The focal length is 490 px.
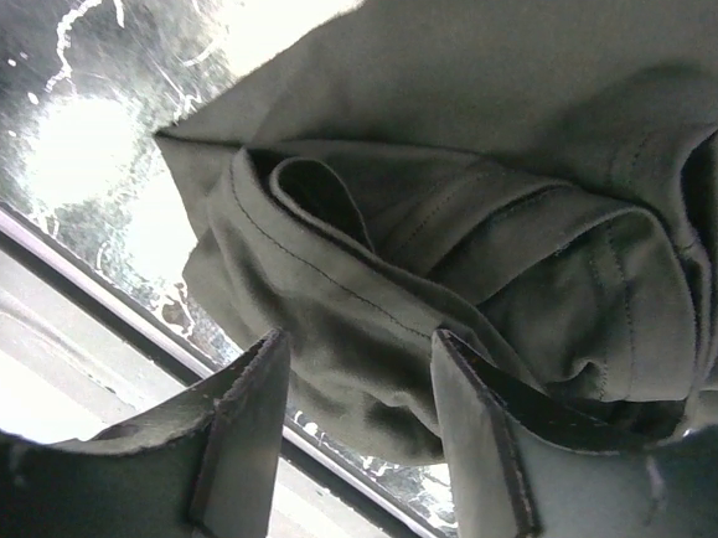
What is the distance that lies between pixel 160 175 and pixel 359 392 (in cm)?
13.4

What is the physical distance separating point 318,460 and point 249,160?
0.23 metres

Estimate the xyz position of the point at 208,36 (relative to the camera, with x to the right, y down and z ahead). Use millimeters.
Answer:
(-53, -83, 173)

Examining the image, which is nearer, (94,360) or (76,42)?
(76,42)

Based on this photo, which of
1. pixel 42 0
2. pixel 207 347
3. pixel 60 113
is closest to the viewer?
pixel 42 0

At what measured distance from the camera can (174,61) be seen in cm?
18.4

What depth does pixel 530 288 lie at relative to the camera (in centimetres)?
14.4

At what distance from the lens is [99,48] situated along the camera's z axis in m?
0.19

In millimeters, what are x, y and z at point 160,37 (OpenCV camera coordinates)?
(-74, -86, 180)

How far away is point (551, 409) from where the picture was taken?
84 millimetres

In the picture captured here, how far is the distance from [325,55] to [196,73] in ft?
0.19

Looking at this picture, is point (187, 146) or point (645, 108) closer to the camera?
point (645, 108)

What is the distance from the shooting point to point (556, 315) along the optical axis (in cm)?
14.0

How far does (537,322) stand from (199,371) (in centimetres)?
21.9

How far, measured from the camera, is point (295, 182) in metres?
0.16

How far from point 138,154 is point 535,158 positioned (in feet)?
0.55

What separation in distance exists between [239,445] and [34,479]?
0.05 m

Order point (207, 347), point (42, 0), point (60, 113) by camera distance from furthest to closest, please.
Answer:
point (207, 347)
point (60, 113)
point (42, 0)

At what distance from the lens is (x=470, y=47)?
13.8cm

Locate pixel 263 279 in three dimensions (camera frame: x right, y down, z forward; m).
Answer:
(-0.032, 0.004, 0.161)

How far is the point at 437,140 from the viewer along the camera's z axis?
0.16 m

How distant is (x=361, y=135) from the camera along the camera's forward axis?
16.6cm

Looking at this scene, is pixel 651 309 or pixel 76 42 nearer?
pixel 651 309
